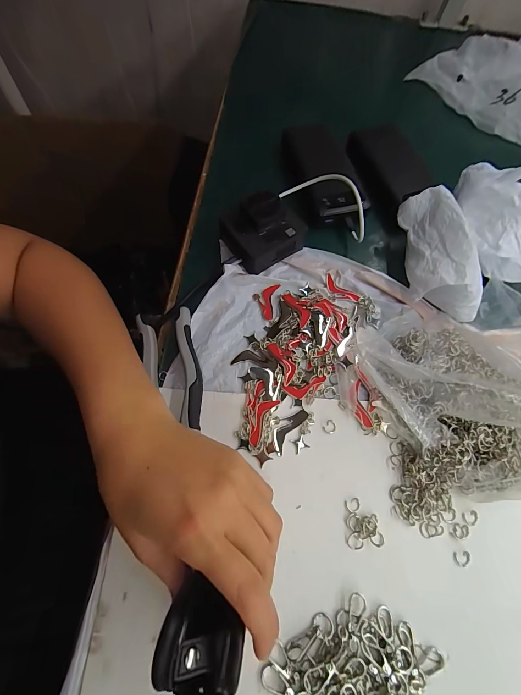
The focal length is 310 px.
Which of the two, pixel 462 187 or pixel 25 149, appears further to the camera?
pixel 25 149

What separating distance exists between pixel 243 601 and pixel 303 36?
897 mm

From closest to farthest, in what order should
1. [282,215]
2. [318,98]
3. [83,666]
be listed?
[83,666] < [282,215] < [318,98]

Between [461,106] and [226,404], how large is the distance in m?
0.571

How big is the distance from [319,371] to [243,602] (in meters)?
0.200

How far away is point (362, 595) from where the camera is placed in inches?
9.51

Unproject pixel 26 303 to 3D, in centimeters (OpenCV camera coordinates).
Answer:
(-19.1, -3.6, 25.1)

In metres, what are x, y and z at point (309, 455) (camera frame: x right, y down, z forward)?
(0.045, 0.099, 0.283)

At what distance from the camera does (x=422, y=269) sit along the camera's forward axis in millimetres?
311

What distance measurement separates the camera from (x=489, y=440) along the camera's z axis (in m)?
0.265

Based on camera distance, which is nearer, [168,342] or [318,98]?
[168,342]

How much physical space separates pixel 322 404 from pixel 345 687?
0.659ft

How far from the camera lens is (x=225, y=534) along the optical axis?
0.161 meters

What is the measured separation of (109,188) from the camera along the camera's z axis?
0.857 meters

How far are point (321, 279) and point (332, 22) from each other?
62.3 cm

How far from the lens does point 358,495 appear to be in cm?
27.2

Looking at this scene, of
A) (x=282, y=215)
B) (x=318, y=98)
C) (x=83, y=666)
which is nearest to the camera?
(x=83, y=666)

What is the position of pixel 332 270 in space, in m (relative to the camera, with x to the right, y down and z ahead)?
(0.084, -0.089, 0.356)

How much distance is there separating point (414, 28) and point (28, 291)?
81.8 cm

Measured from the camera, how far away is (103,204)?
2.923 feet

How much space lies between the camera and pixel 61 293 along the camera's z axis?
10.35 inches

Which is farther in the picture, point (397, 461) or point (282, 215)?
point (282, 215)

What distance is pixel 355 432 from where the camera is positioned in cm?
29.2
